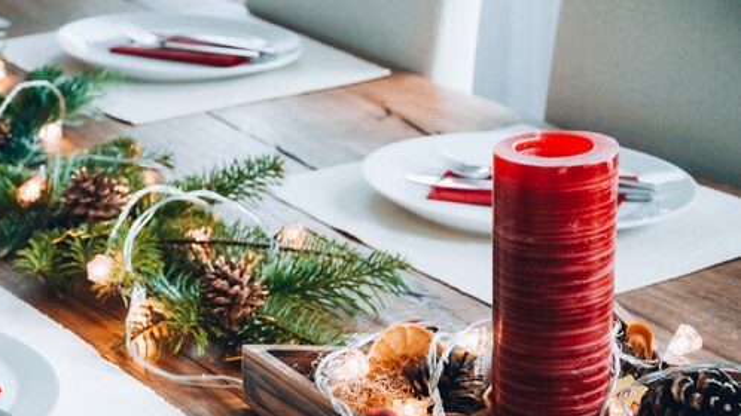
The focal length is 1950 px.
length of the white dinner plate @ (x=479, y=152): 0.3 m.
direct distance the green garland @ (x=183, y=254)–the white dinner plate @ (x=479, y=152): 0.4 m.
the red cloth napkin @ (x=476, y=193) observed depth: 1.7 m.
